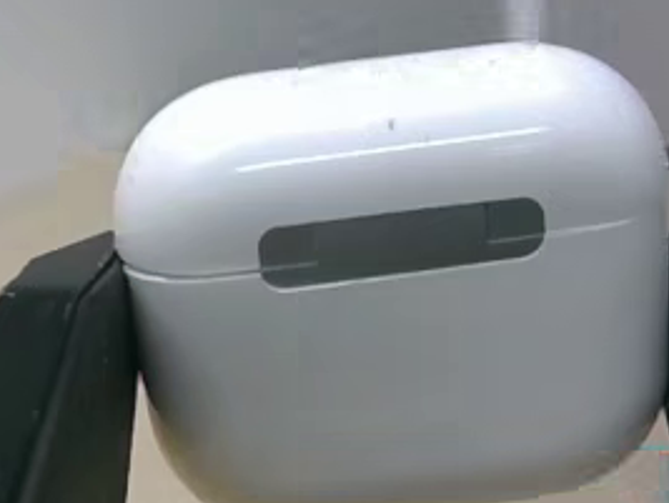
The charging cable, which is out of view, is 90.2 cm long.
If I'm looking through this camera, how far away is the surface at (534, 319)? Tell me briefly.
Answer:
Depth: 3.4 in.
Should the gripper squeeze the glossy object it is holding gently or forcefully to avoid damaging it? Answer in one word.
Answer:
Gently
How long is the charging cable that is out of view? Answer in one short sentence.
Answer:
The charging cable is 90.2 cm long.
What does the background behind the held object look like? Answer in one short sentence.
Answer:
It is a blurry, plain background in grey and beige.
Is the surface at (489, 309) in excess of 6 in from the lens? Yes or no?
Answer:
no
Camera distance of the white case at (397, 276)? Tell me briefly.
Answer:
Around 3.3 in.
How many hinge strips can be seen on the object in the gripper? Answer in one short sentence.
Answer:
There is one hinge strip.
